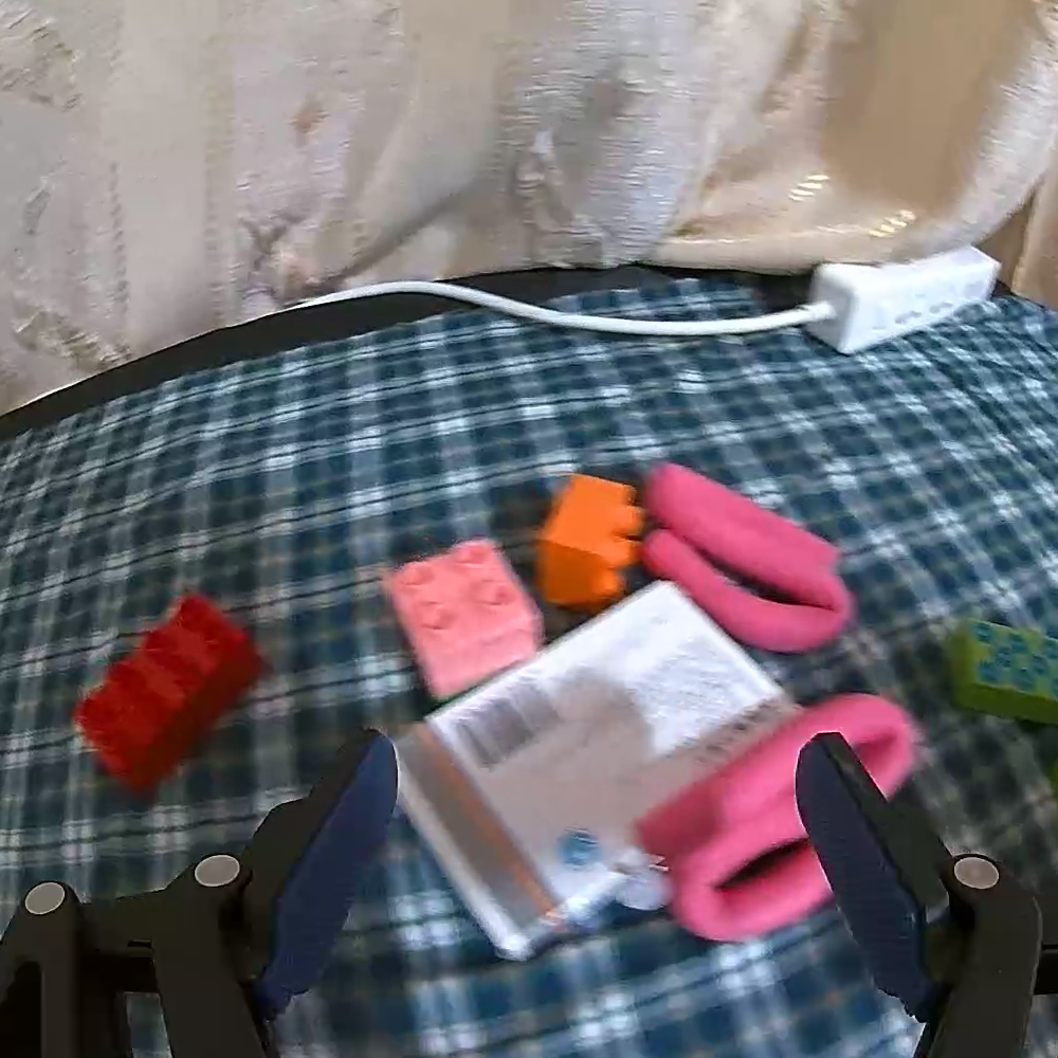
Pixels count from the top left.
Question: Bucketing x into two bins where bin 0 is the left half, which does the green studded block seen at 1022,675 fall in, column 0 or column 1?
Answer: column 1

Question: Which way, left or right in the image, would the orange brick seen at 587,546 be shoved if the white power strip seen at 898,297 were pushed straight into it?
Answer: left

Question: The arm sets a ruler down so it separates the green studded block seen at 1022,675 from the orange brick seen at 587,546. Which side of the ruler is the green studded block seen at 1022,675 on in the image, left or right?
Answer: right

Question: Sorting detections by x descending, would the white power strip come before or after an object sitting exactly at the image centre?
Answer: before

